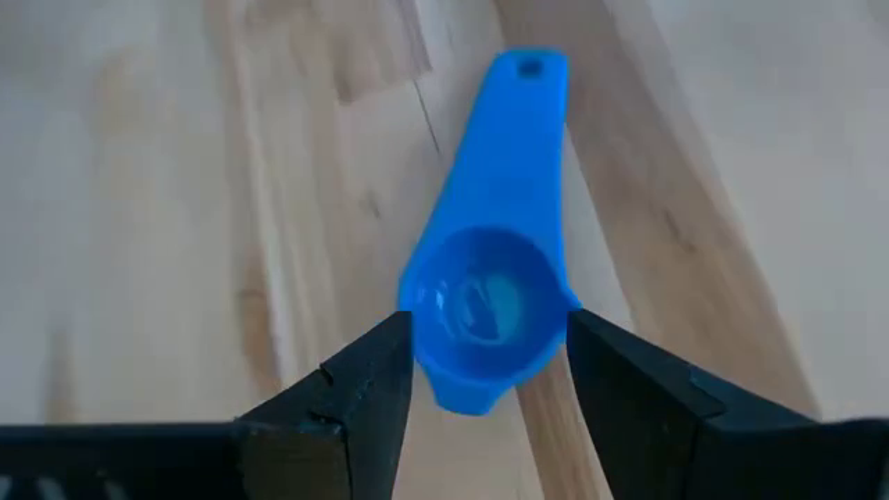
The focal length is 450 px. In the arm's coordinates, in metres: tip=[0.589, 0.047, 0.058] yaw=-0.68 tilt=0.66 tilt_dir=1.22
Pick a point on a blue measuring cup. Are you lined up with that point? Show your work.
Blue measuring cup: at (489, 299)
Going straight down, the gripper lands at: (511, 337)
Gap right in the image ≈ -0.007 m
Gap up in the image ≈ 0.012 m
Image right, in the arm's axes = (cos(yaw), sin(yaw)) = (cos(-0.68), sin(-0.68)) = (0.778, -0.629)
Image up, in the arm's axes = (-sin(yaw), cos(yaw)) = (0.629, 0.778)
Move = gap right × image right + gap up × image up = -0.007 × (0.778, -0.629) + 0.012 × (0.629, 0.778) = (0.002, 0.014) m
Target = tip + move = (0.589, 0.047) + (0.002, 0.014) = (0.591, 0.061) m
Length of the move = √(0.002² + 0.014²) = 0.014 m
Lined up (within 0.02 m)? 0.014 < 0.02, so yes
